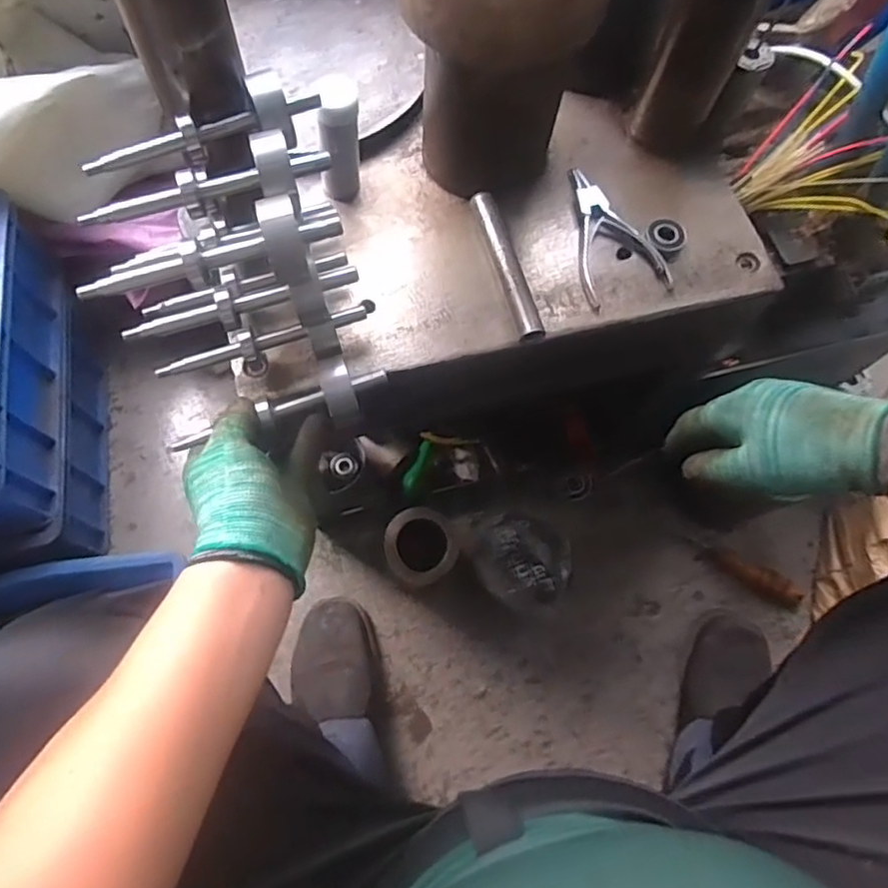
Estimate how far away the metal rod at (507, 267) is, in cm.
53.0
